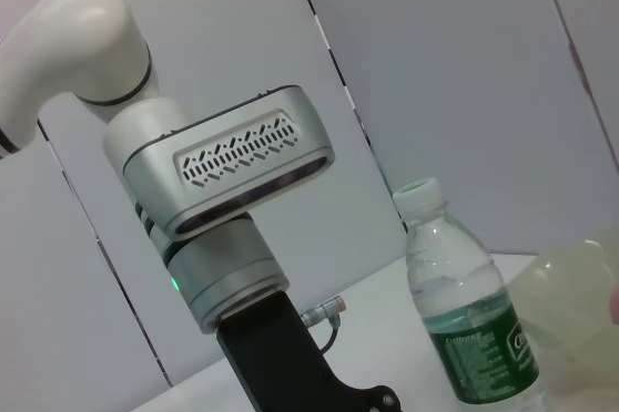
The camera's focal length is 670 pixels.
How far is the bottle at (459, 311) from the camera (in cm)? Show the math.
Real size ≈ 5.8 cm
Edges: (425, 326), (507, 291)
Size in the image = √((507 − 425)² + (326 − 291)²) = 89 px
Depth = focal length × real size / size in the image = 670 × 5.8 / 89 = 43.7 cm
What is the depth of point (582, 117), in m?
0.620
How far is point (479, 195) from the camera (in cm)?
80.6
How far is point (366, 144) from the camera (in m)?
0.976
